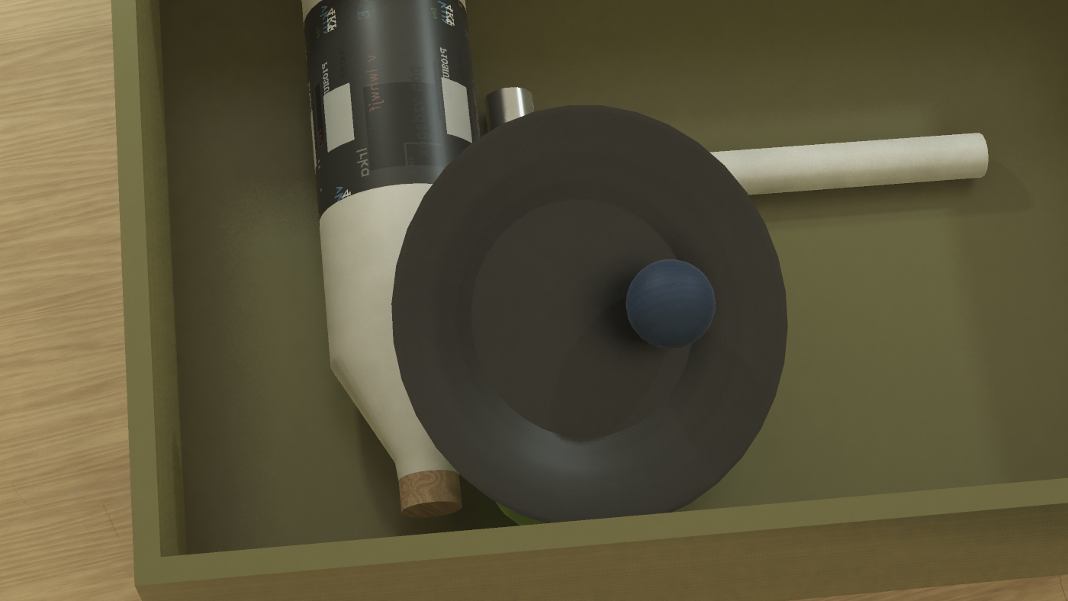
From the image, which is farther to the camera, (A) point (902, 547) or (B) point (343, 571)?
(A) point (902, 547)

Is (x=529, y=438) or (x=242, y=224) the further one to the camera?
(x=242, y=224)

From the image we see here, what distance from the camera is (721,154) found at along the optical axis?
3.457 feet

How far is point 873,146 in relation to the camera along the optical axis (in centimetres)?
106.3

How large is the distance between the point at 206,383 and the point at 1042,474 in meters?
0.447

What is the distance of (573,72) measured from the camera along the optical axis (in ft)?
3.573

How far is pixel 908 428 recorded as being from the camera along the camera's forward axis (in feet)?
3.386

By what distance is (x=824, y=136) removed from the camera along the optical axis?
1089mm

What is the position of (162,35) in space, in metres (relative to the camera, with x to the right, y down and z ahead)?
(-0.207, -0.148, 1.074)

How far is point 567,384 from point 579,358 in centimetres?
1.4

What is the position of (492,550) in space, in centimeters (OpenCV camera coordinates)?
(-1.8, 10.6, 81.8)

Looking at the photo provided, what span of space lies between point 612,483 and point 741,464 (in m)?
0.121

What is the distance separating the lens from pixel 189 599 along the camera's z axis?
834mm

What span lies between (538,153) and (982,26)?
344mm

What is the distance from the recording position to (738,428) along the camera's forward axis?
0.939 metres

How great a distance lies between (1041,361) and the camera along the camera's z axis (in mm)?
1053

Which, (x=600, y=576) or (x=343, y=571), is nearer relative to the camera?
(x=343, y=571)
